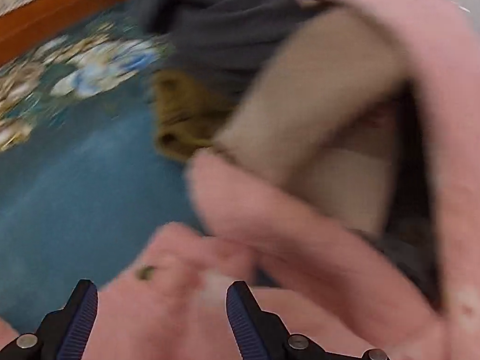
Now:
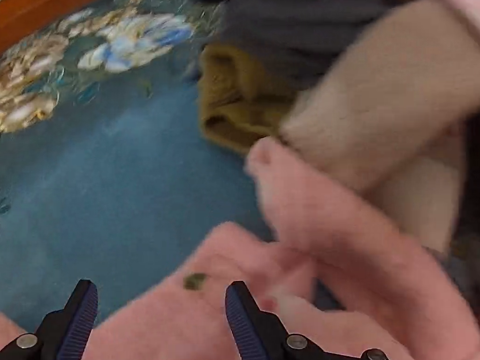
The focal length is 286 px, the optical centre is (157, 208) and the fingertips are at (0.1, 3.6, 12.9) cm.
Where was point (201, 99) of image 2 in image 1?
[156, 120]
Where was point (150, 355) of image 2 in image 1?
[110, 338]
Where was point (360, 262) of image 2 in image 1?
[295, 249]
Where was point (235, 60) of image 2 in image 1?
[181, 84]
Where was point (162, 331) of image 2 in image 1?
[120, 317]
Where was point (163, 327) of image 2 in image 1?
[120, 313]
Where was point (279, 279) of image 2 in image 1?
[218, 267]
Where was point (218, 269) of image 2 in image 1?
[166, 262]
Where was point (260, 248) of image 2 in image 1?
[201, 242]
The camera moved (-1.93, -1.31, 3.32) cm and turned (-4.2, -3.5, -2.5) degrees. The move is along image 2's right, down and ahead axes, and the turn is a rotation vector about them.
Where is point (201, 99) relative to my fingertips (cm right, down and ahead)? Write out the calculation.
Same point in image 1: (156, 120)
Lens distortion: too large to triangulate
Estimated depth ≈ 23.4 cm
Right of the camera ≈ 3.8 cm
Down from the camera ≈ -9.5 cm
From the fingertips = (right, down, depth) - fingertips = (3.8, -9.5, 23.4) - (0.1, 3.6, 12.9) = (3.7, -13.1, 10.5) cm
Between the fingers? no
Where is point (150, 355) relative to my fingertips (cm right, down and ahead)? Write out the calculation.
Same point in image 1: (110, 338)
Lens distortion: large, but it mostly cancels out here
Corrected for the turn = (110, 338) rotated by (4.2, 3.5, 2.5) degrees = (124, 311)
Disparity in y = 311 - 355 = -44 px
Pixels from centre = 311 - 208 = 103 px
Depth = (focal length * move down - pixels from centre * move ahead) / disparity = (286 * (-1.31) - 103 * 3.32) / (-44) = (-374.66 - 341.96) / (-44) = -716.62 / (-44) = 16.3 cm
Right of the camera ≈ -0.4 cm
Down from the camera ≈ 9.2 cm
From the fingertips = (right, down, depth) - fingertips = (-0.4, 9.2, 16.3) - (0.1, 3.6, 12.9) = (-0.5, 5.6, 3.4) cm
Between the fingers? no
